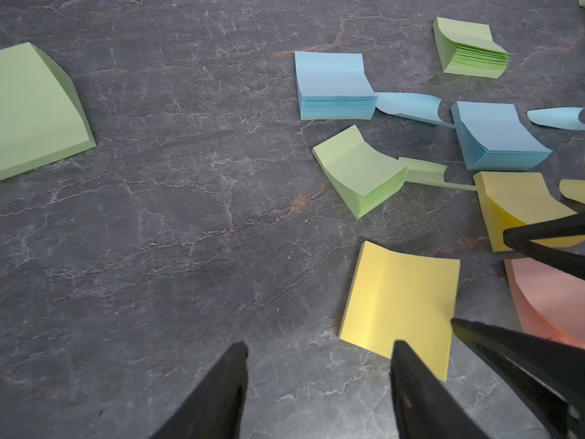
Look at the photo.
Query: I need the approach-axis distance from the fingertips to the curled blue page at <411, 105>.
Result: Approximately 0.231 meters
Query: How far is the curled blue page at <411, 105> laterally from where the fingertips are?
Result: Right: 0.108 meters
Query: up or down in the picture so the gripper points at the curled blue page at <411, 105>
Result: Up
